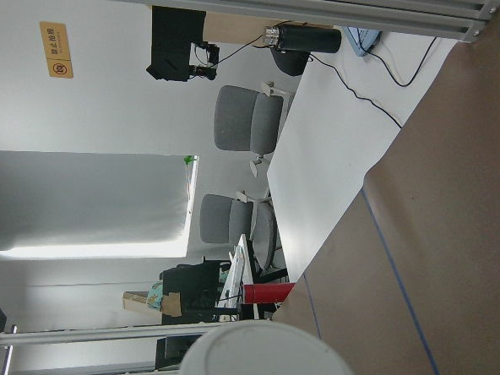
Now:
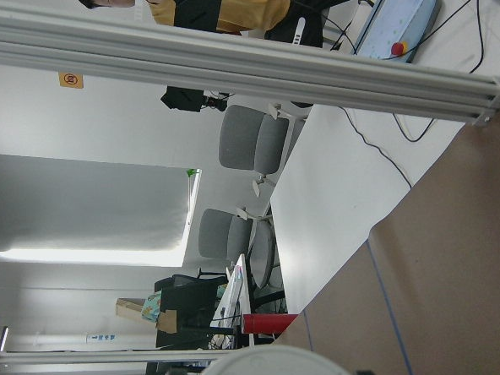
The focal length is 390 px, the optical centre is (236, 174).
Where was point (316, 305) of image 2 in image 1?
[315, 265]
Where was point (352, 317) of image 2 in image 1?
[351, 270]
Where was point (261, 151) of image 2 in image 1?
[256, 130]
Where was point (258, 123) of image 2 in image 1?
[251, 103]
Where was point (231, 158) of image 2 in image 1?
[227, 140]
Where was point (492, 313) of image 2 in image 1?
[492, 234]
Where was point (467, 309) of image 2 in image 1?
[466, 236]
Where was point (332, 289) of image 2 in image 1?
[330, 246]
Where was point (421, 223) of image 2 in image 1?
[415, 158]
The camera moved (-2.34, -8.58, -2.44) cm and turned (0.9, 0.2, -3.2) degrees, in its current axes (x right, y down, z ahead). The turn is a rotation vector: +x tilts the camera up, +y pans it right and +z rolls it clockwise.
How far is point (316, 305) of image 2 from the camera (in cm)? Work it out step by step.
Same point in image 1: (315, 265)
Lens distortion: small
With the camera's turn undone = (315, 265) rotated by (-0.9, -0.2, 3.2) degrees = (308, 276)
Parallax in y = 276 - 305 = -29 px
Pixels from centre = 276 - 174 = 102 px
Depth = (focal length · move down - pixels from centre · move ahead) / parallax = (390 · (-8.58) - 102 · (-2.44)) / (-29) = (-3346.2 - (-248.88)) / (-29) = -3097.32 / (-29) = 106.8 cm
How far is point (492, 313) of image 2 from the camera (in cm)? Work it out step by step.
Same point in image 1: (492, 234)
Lens distortion: small
With the camera's turn undone = (492, 234) rotated by (-0.9, -0.2, 3.2) degrees = (487, 254)
Parallax in y = 254 - 313 = -59 px
Pixels from centre = 254 - 174 = 80 px
Depth = (focal length · move down - pixels from centre · move ahead) / parallax = (390 · (-8.58) - 80 · (-2.44)) / (-59) = (-3346.2 - (-195.2)) / (-59) = -3151 / (-59) = 53.4 cm
